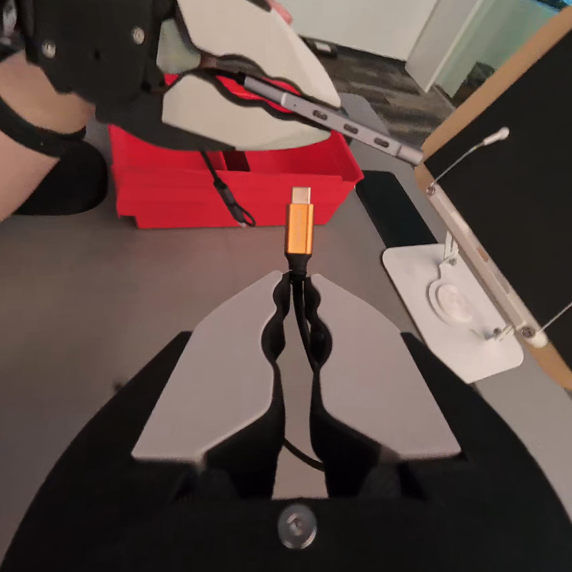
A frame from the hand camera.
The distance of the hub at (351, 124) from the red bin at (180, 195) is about 10.0 inches.
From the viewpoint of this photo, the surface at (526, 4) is 122.3 inches away.
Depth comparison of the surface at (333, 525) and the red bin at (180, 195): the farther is the red bin at (180, 195).
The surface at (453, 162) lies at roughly 15.4 inches from the camera.
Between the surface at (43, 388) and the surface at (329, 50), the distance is 125.9 inches.
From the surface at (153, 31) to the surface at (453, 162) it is 13.6 inches.
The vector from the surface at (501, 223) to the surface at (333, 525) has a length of 15.0 inches.
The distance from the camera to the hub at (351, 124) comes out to 7.0 inches.
